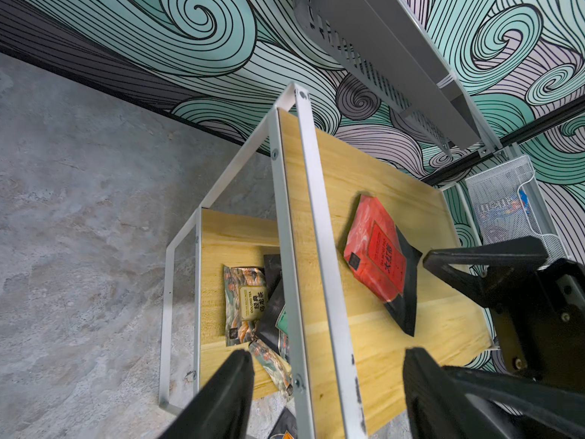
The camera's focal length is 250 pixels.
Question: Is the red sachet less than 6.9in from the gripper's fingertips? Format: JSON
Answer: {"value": true}

